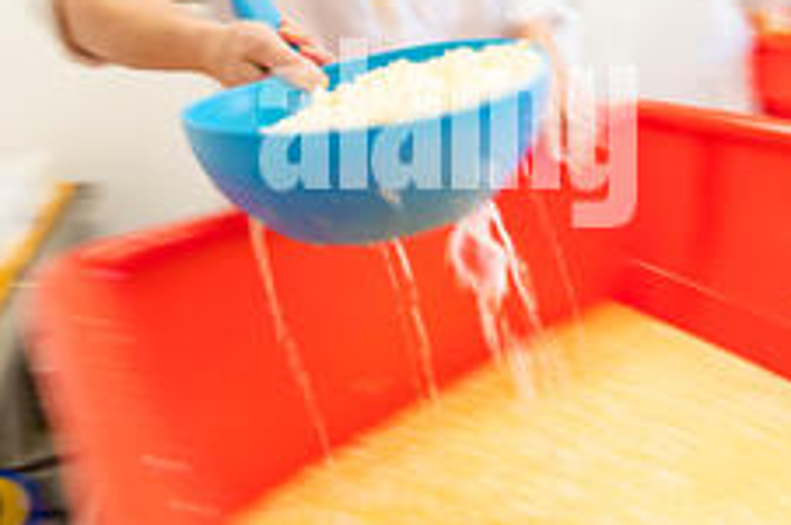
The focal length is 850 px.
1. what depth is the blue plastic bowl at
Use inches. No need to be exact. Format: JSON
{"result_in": 27}
